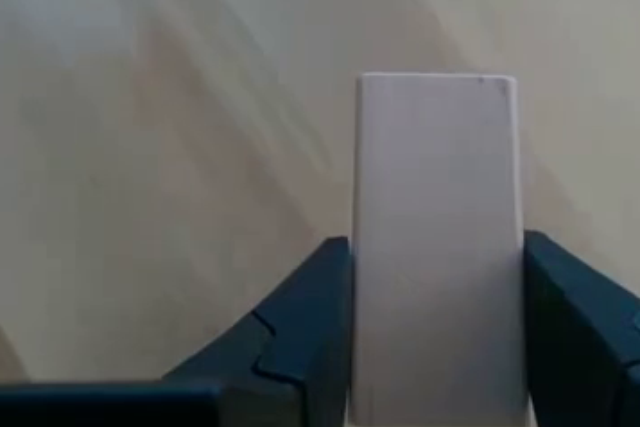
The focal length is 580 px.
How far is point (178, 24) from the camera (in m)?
0.148
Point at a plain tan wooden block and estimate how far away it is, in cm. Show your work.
Location: (440, 341)
Edges: (439, 74), (439, 426)
Size in the image = 426 − 74 = 352 px
Physical size ≈ 5.8 cm
Distance = focal length × physical size / size in the image = 580 × 5.8 / 352 = 9.6 cm
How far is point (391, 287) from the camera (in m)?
0.093
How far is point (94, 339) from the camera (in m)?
0.132
